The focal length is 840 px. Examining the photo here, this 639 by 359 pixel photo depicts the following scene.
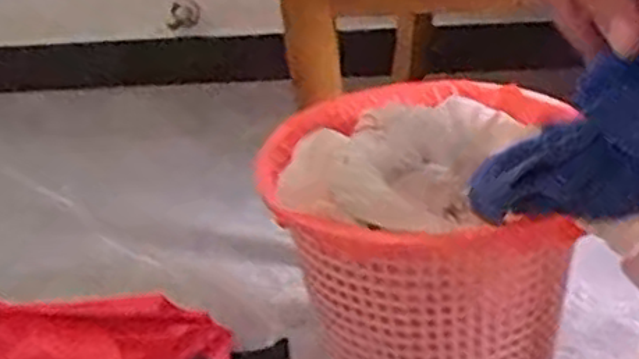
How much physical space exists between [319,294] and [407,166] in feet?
0.382

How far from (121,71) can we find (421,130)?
0.886 metres

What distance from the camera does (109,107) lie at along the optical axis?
1.375 m

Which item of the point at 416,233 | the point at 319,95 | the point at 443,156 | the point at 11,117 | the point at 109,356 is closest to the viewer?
the point at 416,233

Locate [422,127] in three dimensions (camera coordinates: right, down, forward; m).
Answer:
(0.081, -0.041, 0.657)

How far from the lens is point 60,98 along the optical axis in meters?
1.409

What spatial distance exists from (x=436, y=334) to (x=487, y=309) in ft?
0.128

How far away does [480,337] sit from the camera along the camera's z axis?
0.579 metres

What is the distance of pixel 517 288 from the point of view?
56.4 cm

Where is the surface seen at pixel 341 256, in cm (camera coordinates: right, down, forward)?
(1.6, 5.0, 55.8)

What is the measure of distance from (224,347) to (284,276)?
0.463ft

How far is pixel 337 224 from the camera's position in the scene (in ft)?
1.774

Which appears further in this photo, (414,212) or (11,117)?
(11,117)

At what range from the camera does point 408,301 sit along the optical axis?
559 mm

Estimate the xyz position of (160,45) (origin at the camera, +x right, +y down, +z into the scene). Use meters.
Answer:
(-0.258, -0.223, 1.422)

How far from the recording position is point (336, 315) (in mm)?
611

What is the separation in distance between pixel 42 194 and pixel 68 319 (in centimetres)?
42.8

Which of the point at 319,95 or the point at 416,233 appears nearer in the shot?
the point at 416,233

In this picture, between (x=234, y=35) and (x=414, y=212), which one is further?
(x=234, y=35)

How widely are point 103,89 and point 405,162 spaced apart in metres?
0.890

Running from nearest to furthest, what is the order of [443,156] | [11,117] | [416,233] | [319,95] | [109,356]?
1. [416,233]
2. [443,156]
3. [109,356]
4. [319,95]
5. [11,117]

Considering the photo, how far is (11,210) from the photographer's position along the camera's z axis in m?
1.145

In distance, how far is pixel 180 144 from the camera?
1.309 m
